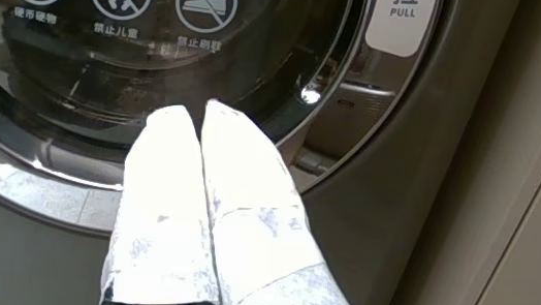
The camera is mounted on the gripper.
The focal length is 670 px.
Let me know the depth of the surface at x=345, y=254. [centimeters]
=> 74.8 centimeters
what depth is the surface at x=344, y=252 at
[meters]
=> 0.748 meters
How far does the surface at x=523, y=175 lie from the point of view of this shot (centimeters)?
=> 68.3 centimeters
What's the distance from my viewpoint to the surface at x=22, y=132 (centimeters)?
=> 63.5 centimeters
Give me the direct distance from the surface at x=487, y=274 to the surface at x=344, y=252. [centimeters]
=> 14.7 centimeters
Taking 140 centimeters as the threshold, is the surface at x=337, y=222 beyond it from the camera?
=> No
